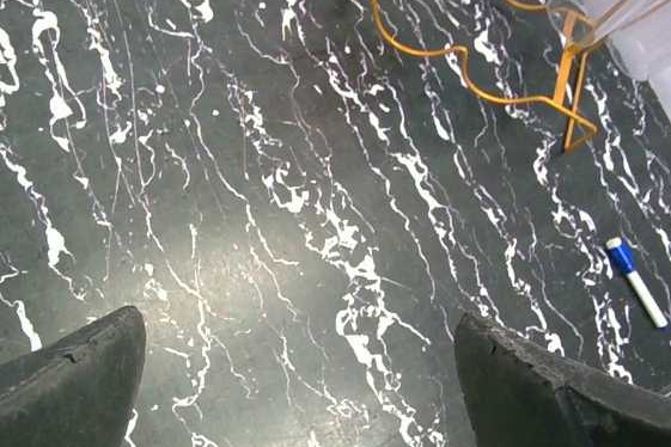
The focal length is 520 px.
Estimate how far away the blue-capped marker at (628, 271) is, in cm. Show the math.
True size: about 11.0 cm
Edges: (612, 239), (659, 328)
Size in the image = sqrt((659 - 612)^2 + (328 - 239)^2) = 101 px
Depth = focal length * true size / size in the image = 520 * 11.0 / 101 = 56.6 cm
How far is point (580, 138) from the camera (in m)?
0.578
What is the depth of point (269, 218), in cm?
43.5
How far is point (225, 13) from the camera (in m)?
0.468
